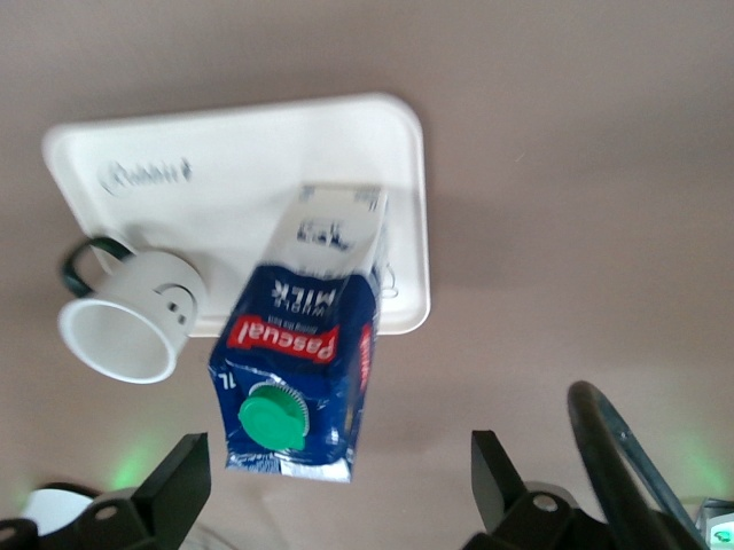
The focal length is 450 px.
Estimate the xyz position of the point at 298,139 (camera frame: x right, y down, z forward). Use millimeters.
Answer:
(-54, -106, 340)

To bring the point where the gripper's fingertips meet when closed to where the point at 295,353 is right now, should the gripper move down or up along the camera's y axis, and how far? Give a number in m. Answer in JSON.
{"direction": "up", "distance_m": 0.022}

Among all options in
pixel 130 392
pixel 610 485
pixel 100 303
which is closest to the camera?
pixel 610 485

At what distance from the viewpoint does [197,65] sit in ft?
1.05

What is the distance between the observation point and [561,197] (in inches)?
13.75

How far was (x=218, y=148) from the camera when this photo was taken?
1.155 ft

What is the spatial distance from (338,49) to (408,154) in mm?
87

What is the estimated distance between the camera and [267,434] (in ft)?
0.72

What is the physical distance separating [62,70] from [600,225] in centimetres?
43.7

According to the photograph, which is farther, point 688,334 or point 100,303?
point 688,334

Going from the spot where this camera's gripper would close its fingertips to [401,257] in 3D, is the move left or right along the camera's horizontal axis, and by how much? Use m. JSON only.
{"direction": "right", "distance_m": 0.039}

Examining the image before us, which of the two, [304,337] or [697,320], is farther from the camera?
[697,320]

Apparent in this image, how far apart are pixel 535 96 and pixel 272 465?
0.29 m

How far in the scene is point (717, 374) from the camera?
1.430 feet

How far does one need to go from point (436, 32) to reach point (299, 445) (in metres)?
0.27

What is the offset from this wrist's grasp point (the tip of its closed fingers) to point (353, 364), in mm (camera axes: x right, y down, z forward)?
(2, -13, 70)

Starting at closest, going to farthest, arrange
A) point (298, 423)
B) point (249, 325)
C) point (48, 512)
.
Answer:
point (298, 423)
point (249, 325)
point (48, 512)

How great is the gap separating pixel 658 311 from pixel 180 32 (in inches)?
17.89

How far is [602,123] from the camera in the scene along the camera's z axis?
0.31 m

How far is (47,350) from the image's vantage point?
0.53 metres

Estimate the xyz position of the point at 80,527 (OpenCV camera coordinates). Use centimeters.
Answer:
(-6.4, 5.6, 9.8)

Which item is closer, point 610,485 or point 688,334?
point 610,485

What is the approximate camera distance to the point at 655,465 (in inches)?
20.83

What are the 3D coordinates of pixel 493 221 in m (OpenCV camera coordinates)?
(0.103, -0.046, 0.368)

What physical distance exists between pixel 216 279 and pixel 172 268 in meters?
0.04

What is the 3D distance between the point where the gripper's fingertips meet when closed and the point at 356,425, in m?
0.09

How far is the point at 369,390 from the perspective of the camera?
1.667ft
